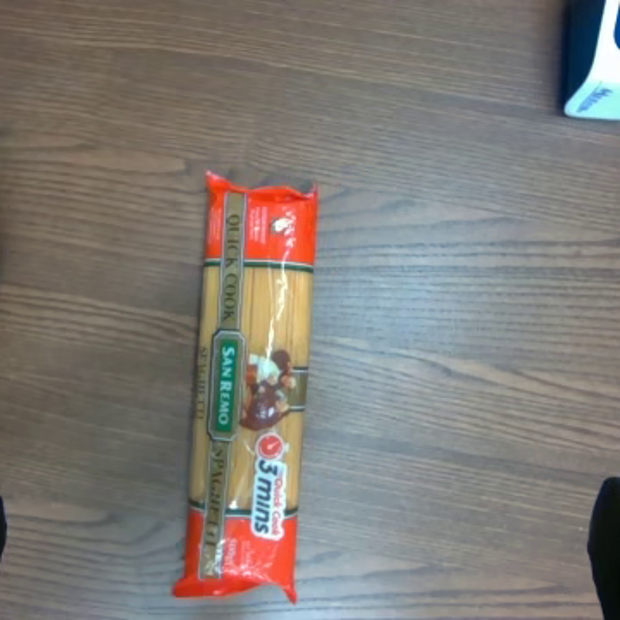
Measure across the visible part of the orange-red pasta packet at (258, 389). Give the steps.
Real size: about 8.1 cm
Edge pixels: (196, 385), (305, 392)
Apparent size = sqrt((305 - 196)^2 + (392 - 385)^2) = 109 px
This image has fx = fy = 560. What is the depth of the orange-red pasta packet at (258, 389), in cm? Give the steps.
Distance = focal length * real size / apparent size = 560 * 8.1 / 109 = 41.6 cm
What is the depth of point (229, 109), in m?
0.453
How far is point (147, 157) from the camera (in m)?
0.451
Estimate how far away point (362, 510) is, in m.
0.440
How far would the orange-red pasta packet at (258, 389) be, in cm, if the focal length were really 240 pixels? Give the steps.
Distance = focal length * real size / apparent size = 240 * 8.1 / 109 = 17.8 cm
